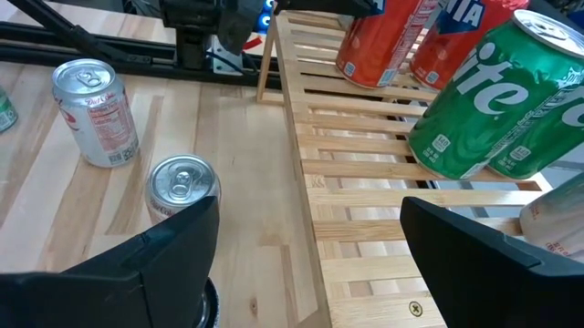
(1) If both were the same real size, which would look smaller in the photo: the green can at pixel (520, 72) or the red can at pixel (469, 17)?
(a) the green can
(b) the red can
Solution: (b) the red can
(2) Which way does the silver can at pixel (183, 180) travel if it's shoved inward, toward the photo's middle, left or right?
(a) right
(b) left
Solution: (a) right
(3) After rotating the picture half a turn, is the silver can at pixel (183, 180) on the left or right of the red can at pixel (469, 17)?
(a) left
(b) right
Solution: (b) right
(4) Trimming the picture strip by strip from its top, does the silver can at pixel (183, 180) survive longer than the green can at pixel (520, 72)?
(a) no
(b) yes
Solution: (b) yes
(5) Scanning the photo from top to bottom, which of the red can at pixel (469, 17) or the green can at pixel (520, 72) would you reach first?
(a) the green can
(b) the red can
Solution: (b) the red can
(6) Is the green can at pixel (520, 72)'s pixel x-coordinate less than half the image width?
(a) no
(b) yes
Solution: (a) no
